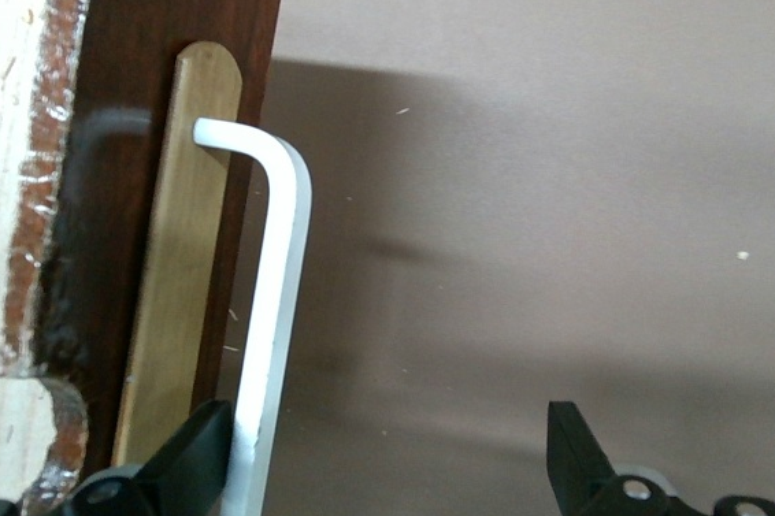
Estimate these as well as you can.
sideways alignment to the white handle ... 1.0 inches left.
the white handle height off gripper centerline, wrist view ... 2.5 inches up.
